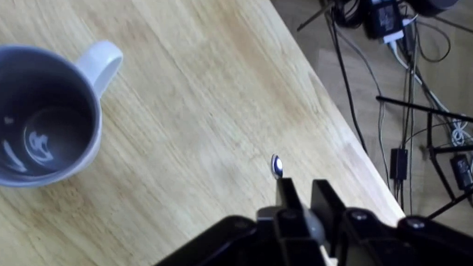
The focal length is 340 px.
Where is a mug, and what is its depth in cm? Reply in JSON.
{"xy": [29, 115], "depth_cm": 30.0}
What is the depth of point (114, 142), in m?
0.337
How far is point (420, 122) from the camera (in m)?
1.367
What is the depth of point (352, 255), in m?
0.114
